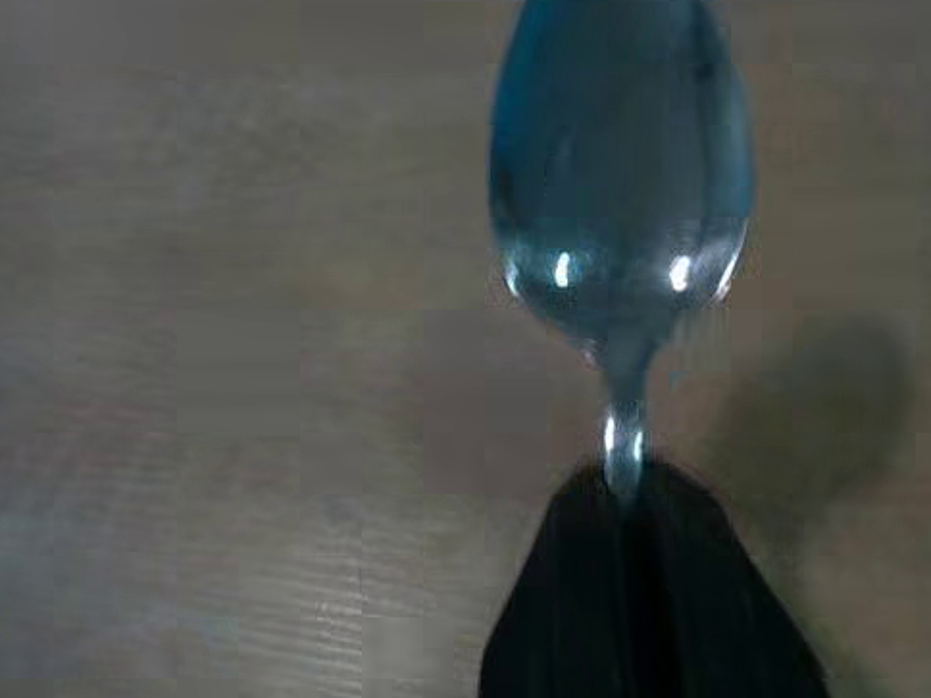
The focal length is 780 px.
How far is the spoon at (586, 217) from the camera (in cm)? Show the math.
Real size ≈ 3.7 cm
Opposite edges: (491, 217), (751, 217)
Size in pixels = 751 − 491 = 260 px
Depth = focal length × real size ÷ size in pixels = 780 × 3.7 ÷ 260 = 11.1 cm
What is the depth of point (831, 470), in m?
0.144
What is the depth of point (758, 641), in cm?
7.2
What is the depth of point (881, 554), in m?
0.133
